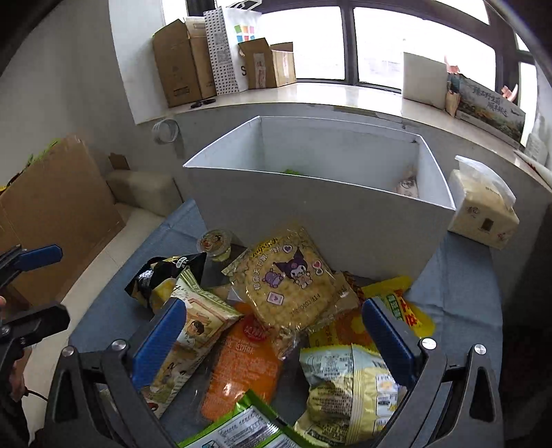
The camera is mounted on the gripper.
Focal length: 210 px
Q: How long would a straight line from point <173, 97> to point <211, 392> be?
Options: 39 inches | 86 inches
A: 39 inches
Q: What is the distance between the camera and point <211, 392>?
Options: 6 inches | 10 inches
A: 6 inches
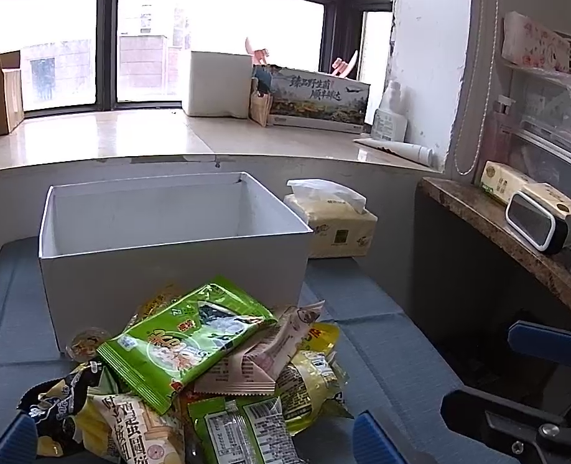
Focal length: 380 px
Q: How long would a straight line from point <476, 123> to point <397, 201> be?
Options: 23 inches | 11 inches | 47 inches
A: 11 inches
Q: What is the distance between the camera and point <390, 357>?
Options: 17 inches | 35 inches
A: 17 inches
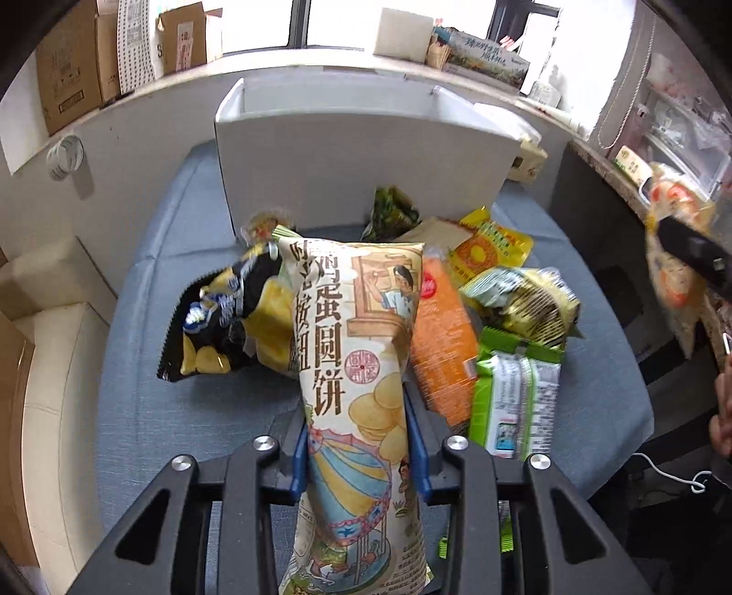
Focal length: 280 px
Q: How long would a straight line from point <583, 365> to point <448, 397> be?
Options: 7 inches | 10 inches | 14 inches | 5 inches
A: 7 inches
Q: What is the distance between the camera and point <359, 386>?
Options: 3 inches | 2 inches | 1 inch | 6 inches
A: 3 inches
